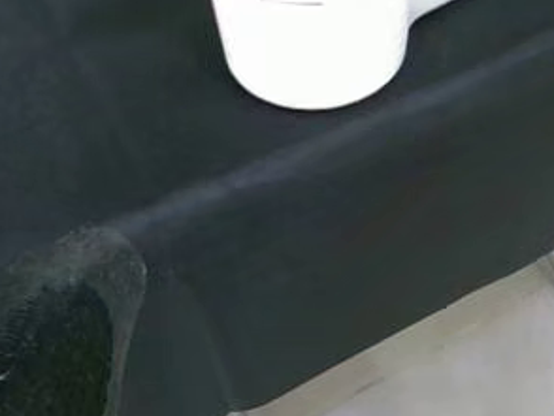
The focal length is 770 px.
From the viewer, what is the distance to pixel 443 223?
253 millimetres

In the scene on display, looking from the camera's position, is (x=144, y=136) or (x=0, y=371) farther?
(x=144, y=136)

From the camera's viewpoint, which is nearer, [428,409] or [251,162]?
[251,162]

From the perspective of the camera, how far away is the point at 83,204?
208 mm

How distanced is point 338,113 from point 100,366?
0.466 feet

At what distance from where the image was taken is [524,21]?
0.747ft

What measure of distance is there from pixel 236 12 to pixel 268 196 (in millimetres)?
50

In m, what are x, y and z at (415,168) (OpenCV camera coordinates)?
(0.042, -0.012, 0.228)

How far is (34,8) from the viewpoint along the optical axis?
0.843 feet

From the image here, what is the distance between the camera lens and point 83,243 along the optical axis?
91 mm

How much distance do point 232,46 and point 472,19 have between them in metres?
0.07

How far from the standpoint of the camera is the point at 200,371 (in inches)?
9.82

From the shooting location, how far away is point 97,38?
246 millimetres

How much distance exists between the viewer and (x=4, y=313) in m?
0.07

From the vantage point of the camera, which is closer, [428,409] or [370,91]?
[370,91]

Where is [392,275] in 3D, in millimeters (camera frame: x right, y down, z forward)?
(39, 23, 259)

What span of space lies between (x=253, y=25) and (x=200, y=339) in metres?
0.10

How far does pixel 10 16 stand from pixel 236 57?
0.288 feet

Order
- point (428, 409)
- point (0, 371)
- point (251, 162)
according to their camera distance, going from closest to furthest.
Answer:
point (0, 371) → point (251, 162) → point (428, 409)

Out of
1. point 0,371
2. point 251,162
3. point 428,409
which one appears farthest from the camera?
point 428,409

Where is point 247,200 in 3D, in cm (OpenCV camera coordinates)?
(-0.8, -0.2, 21.1)

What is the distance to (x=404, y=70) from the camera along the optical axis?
219 millimetres
